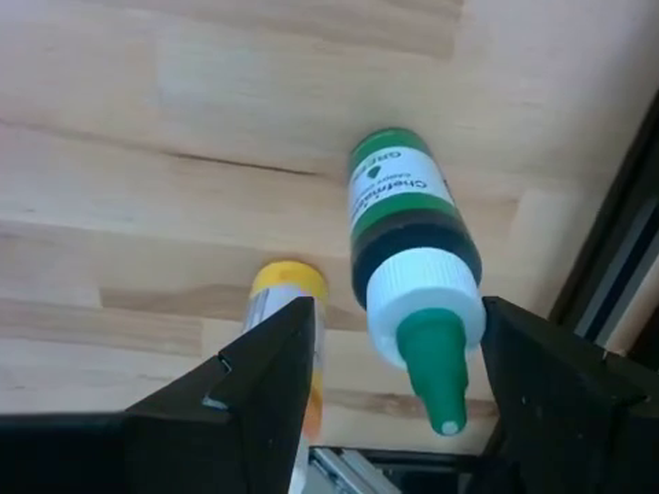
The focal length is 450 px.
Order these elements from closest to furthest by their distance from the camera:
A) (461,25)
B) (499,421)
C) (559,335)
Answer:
(559,335) < (461,25) < (499,421)

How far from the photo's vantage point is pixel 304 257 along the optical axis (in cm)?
20.6

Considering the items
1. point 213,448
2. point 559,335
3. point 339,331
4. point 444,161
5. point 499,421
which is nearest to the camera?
point 213,448

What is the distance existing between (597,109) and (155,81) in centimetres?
16.8

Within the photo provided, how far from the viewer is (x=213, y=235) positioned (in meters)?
0.200

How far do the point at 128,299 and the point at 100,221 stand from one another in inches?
1.67

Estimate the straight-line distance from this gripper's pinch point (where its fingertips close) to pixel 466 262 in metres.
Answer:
0.021

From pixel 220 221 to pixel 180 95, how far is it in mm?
54

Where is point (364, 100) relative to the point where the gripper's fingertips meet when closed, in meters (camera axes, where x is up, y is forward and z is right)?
(0.073, 0.060, -0.006)

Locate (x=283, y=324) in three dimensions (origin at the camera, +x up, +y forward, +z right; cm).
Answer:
(-1.5, 8.9, -0.9)

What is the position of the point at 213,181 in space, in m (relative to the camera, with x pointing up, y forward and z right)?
(0.027, 0.187, -0.047)

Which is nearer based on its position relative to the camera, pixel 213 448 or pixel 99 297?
pixel 213 448

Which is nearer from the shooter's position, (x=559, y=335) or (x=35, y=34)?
(x=559, y=335)

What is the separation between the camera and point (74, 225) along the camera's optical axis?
0.199 meters

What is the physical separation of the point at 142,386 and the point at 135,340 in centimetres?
3.4

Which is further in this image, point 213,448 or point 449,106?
point 449,106

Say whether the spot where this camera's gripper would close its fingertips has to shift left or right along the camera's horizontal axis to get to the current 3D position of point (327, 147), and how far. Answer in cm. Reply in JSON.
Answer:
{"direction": "left", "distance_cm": 2.0}

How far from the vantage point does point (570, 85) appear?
0.162 m

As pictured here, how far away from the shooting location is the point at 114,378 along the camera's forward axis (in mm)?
249

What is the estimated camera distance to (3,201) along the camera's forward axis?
19.3 centimetres

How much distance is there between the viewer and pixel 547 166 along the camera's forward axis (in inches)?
7.08

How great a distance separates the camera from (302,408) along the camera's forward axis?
0.298 ft

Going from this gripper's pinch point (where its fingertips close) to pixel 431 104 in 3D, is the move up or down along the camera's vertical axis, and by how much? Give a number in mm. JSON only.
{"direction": "up", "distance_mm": 72}

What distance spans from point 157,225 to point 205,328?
0.197 ft

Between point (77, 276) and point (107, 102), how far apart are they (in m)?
0.086

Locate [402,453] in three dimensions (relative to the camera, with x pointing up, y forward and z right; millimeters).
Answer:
(-133, 285, 48)

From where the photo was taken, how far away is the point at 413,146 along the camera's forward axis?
0.515 ft
